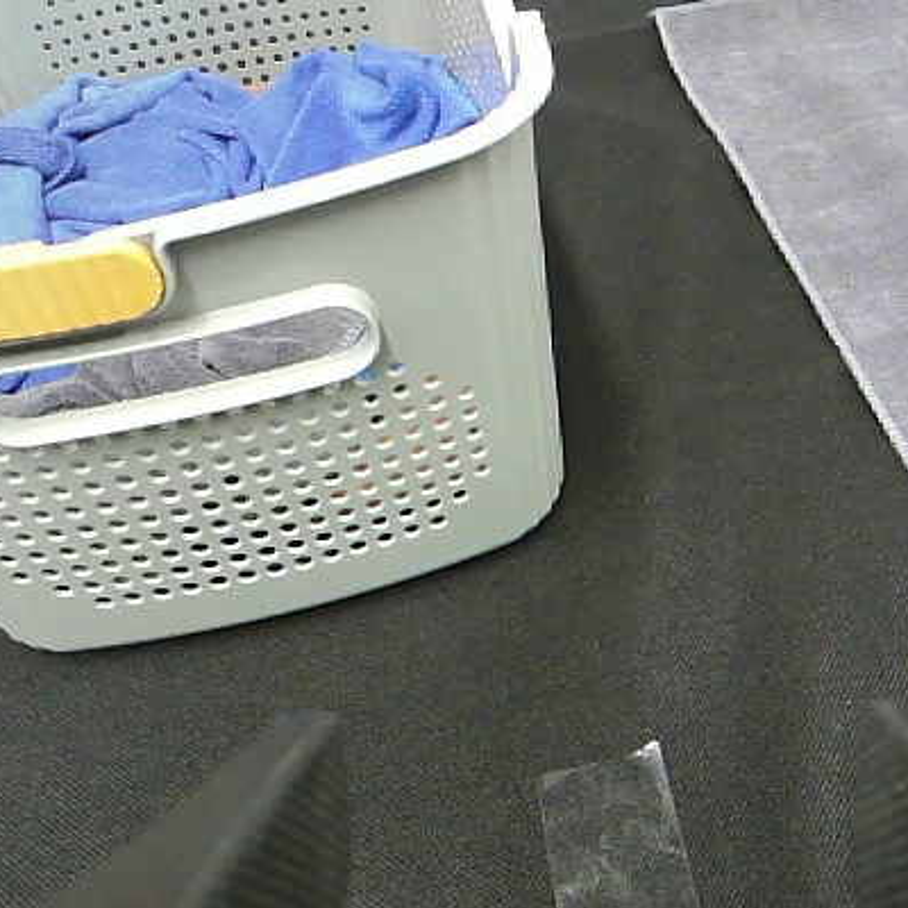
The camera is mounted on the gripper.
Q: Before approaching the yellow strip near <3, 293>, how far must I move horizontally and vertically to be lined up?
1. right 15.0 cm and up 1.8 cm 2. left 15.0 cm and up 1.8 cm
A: 2. left 15.0 cm and up 1.8 cm
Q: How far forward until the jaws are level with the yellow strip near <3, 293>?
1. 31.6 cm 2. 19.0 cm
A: 2. 19.0 cm
